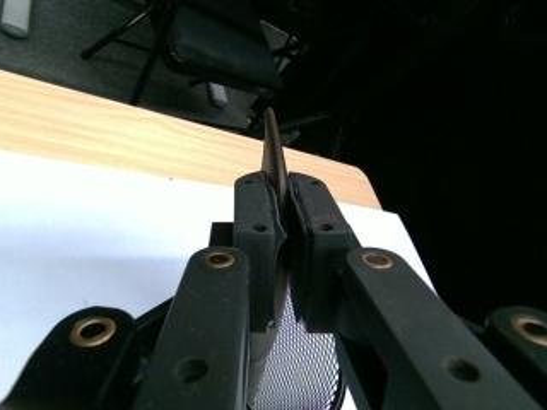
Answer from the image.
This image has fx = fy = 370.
Is point x=40, y=260 out past 50 cm from the camera?
No.
Estimate the distance that separates point x=40, y=260 and point x=315, y=110. A rough figure will do.
Approximately 140 cm.
Say how far point x=36, y=154 is from point x=125, y=123. A rough figure will do.
Approximately 10 cm.
Need the closer of point x=125, y=123 and point x=19, y=67 to the camera.
Point x=125, y=123.
how far point x=152, y=91 from point x=19, y=67
A rough figure will do.
Approximately 42 cm.
